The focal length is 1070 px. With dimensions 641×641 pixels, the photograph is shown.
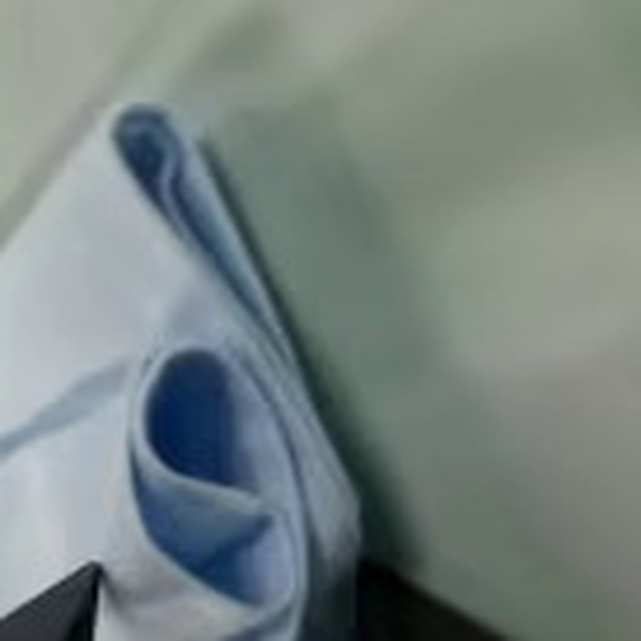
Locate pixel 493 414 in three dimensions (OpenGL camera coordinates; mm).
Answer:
(24, -13, -149)

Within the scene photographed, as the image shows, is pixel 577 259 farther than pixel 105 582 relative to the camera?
No

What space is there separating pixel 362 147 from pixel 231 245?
3.0 cm

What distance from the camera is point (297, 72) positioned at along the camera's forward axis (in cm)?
15.1

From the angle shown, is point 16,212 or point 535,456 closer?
point 535,456

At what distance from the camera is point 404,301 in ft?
0.500

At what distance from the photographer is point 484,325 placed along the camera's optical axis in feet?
0.475

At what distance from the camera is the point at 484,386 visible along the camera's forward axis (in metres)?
0.148

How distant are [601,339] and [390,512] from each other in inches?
1.99

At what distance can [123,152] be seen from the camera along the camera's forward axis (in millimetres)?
178

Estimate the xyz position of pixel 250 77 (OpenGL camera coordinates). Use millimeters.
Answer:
(-10, 35, -158)

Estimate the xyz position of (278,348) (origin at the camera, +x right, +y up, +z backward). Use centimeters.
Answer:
(-0.7, -0.4, -17.1)

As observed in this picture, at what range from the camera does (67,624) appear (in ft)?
0.519

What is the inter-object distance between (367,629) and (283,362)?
4.6 cm

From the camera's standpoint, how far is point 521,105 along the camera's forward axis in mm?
130

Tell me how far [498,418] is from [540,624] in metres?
0.032

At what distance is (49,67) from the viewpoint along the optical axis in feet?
0.619

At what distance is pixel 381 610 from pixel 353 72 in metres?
0.084

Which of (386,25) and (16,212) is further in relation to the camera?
(16,212)

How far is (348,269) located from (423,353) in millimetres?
17

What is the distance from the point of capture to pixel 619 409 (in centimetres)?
13.5
